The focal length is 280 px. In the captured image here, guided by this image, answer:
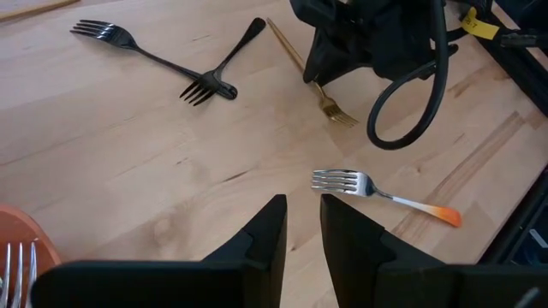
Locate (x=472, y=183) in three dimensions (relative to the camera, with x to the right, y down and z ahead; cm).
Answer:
(26.6, 3.6, 37.3)

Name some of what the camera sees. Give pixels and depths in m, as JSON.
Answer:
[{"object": "orange handle", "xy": [443, 214], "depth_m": 0.324}, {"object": "silver fork", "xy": [20, 273], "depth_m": 0.192}]

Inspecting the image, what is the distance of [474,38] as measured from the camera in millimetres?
521

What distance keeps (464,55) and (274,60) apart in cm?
37.2

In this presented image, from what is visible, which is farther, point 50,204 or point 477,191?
point 477,191

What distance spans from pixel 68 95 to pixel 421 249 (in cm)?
39.4

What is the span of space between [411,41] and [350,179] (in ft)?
0.451

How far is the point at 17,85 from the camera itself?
24.2cm

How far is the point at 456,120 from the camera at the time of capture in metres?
0.414

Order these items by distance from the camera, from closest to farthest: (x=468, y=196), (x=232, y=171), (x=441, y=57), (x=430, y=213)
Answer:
(x=441, y=57)
(x=232, y=171)
(x=430, y=213)
(x=468, y=196)

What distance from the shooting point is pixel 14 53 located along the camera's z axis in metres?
0.251

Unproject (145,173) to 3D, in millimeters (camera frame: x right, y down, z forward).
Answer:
(-117, 15, 248)

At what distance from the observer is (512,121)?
459 mm

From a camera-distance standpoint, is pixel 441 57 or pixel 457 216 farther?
pixel 457 216

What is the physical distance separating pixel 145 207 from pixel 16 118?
0.131 meters

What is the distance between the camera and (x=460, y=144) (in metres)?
0.396

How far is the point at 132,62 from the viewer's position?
284mm

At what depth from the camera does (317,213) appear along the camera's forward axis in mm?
286
